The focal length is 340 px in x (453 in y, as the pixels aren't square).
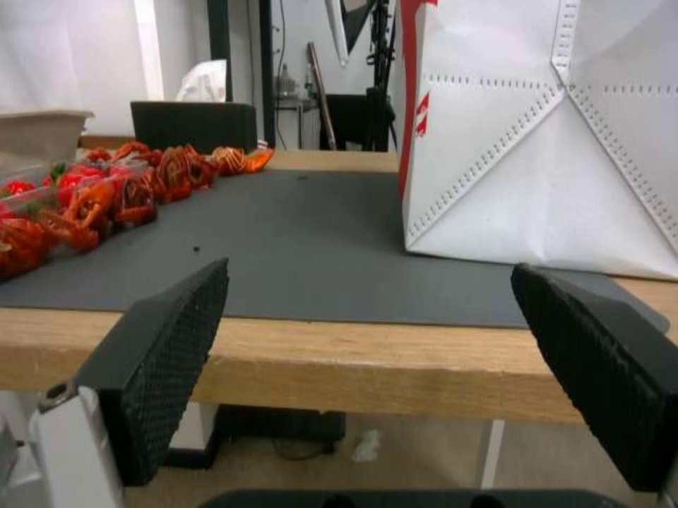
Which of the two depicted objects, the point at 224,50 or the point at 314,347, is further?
the point at 224,50

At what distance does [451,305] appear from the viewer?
0.201m

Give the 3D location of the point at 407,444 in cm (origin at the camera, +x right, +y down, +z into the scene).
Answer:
(23.4, 49.8, 119.0)

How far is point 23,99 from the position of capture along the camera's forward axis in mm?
807

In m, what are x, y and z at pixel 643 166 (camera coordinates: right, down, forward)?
(0.196, -0.043, 0.218)

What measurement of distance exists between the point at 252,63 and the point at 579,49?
3.703 ft

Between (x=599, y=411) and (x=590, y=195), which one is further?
(x=590, y=195)

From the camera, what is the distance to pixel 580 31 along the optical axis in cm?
21.3

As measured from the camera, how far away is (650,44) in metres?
0.205

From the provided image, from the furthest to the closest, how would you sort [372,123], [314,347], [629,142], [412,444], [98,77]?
[372,123] > [412,444] > [98,77] > [629,142] > [314,347]

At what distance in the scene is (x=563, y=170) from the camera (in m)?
0.230

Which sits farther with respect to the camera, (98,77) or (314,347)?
(98,77)

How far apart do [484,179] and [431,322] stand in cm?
10.2

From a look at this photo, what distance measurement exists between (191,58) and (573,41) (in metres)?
0.919

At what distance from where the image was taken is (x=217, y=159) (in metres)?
0.502

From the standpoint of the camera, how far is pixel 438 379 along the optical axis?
158mm

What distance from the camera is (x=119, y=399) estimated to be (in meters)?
0.069

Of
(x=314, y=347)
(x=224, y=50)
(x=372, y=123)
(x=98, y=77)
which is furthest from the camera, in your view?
(x=372, y=123)

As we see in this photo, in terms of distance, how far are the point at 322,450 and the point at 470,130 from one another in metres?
1.093

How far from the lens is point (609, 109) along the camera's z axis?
0.217 meters

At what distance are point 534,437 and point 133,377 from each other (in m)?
1.448

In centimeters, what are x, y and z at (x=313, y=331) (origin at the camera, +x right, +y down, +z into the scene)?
(-1.4, 3.0, 18.2)

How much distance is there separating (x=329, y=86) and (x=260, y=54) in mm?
1611
